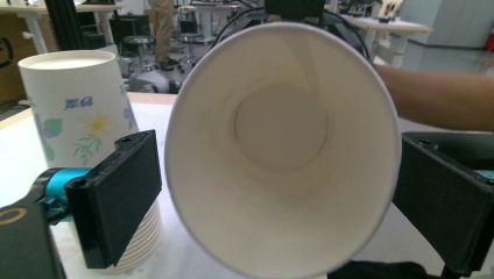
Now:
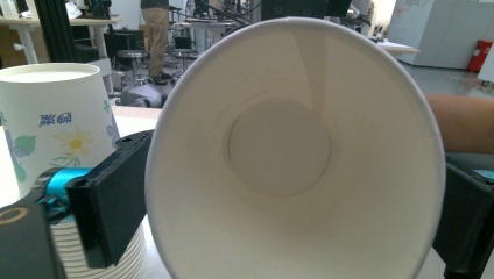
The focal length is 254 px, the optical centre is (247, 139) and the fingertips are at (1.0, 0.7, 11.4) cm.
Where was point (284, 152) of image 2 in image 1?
[288, 130]
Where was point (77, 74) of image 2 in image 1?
[95, 61]
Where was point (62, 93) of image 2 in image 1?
[83, 79]
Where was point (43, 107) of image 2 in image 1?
[67, 92]
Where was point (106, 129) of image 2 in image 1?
[123, 112]
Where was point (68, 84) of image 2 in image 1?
[87, 70]
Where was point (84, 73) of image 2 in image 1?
[101, 60]
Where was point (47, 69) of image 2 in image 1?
[66, 56]
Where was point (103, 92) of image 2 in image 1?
[119, 77]
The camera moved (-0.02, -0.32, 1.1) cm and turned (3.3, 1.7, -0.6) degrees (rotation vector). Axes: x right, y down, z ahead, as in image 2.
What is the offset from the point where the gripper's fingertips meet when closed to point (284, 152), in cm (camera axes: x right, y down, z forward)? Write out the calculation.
In image 1: (288, 130)
Lens distortion: small
Corrected for the turn = (288, 130) rotated by (-3.3, -1.7, 0.6) degrees = (280, 145)
Disparity in y = 145 - 152 = -7 px, too small to triangulate
Depth by eye ~ 11.4 cm
Right of the camera = (x - centre x) * depth / focal length = (284 - 247) * 11.4 / 254 = 1.7 cm
Down from the camera = (y - centre y) * depth / focal length = (152 - 139) * 11.4 / 254 = 0.6 cm
Offset = (right, down, depth) - fingertips = (1.7, 0.6, 11.4) - (1.0, 0.7, 11.4) = (0.7, -0.1, 0.0) cm
Between the fingers? yes
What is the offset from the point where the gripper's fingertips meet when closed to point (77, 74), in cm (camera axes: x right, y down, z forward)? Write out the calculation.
In image 1: (95, 61)
Lens distortion: small
Corrected for the turn = (95, 61) rotated by (-3.3, -1.7, 0.6) degrees = (88, 74)
Disparity in x = 88 - 77 = 11 px
Pixels from centre = 88 - 247 = -159 px
Depth = (focal length * move right - pixels from centre * move ahead) / disparity = (254 * (-0.02) - (-159) * 1.1) / 11 = (-5.08 - (-174.9)) / 11 = 169.82 / 11 = 15.4 cm
Right of the camera = (x - centre x) * depth / focal length = (77 - 247) * 15.4 / 254 = -10.3 cm
Down from the camera = (y - centre y) * depth / focal length = (74 - 139) * 15.4 / 254 = -3.9 cm
Offset = (right, down, depth) - fingertips = (-10.3, -3.9, 15.4) - (1.0, 0.7, 11.4) = (-11.3, -4.6, 4.0) cm
Between the fingers? no
